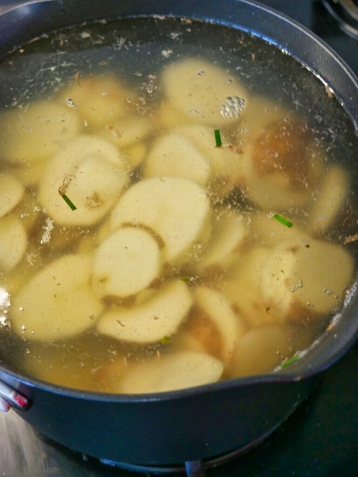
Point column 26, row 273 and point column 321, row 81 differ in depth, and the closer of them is point column 26, row 273.
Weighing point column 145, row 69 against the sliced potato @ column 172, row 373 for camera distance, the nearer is the sliced potato @ column 172, row 373.
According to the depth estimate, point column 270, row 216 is 49.9 cm from the camera.
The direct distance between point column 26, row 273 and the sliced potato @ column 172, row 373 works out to 11.1 cm.
